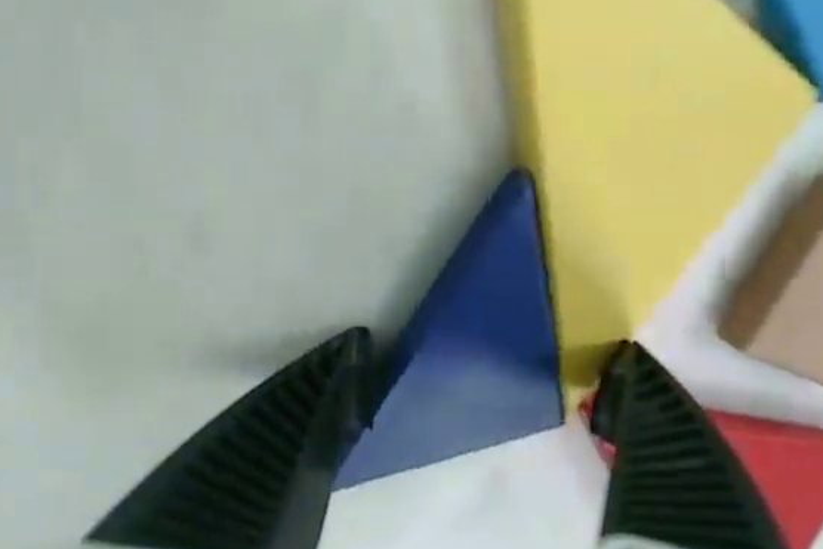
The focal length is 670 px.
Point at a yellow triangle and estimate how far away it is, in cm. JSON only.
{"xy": [654, 105], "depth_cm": 10.3}
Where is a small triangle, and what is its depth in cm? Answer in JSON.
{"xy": [471, 386], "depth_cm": 11.8}
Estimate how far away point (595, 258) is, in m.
0.110
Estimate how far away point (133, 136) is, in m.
0.099
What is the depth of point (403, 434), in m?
0.120
